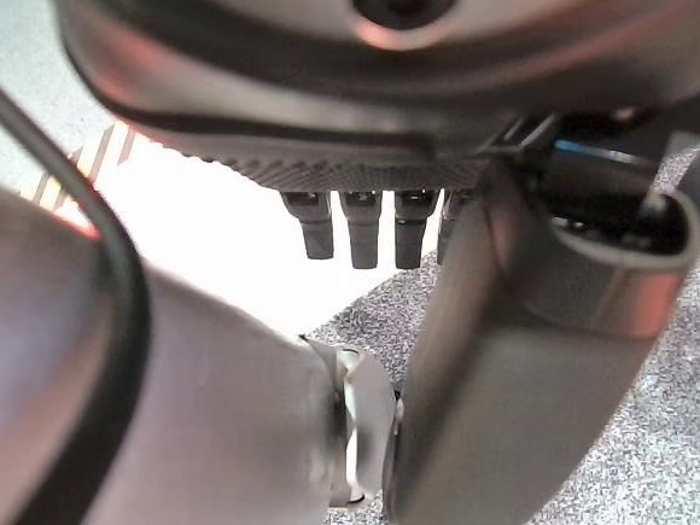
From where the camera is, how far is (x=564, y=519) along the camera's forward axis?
36.3 centimetres

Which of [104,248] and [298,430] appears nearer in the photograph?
[104,248]

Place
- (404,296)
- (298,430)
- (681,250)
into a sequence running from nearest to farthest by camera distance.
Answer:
(681,250)
(298,430)
(404,296)

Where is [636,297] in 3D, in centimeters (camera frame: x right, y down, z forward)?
(4.6, 0.6, 5.5)

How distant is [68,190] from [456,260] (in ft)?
0.268

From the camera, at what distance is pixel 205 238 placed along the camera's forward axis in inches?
21.73

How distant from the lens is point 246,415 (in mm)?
87

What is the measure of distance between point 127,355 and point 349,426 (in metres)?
0.103

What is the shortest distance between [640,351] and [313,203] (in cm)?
9.4

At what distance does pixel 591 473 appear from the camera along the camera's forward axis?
37.1 cm

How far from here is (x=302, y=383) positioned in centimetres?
11.6

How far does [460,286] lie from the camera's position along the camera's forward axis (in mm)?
74

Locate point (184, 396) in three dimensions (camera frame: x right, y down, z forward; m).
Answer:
(-0.032, 0.026, 0.072)

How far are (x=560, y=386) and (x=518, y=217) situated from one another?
1.27 inches

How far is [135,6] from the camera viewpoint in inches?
2.02

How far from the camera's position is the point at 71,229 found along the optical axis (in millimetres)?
64

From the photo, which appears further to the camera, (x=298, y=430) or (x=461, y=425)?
(x=298, y=430)

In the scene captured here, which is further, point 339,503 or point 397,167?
point 339,503

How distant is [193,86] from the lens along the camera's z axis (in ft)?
0.194

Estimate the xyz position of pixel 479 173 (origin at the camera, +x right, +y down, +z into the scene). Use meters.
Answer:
(0.027, -0.018, 0.075)

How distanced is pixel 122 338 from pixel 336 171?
51 mm

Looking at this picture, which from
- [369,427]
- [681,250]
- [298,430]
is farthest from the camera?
[369,427]

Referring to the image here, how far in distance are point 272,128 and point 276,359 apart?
6.5 centimetres
